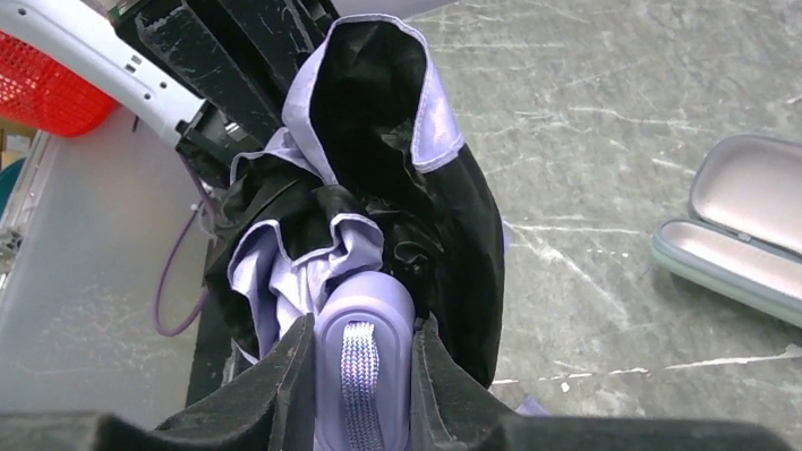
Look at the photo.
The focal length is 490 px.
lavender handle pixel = (361, 362)
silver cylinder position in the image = No silver cylinder in view
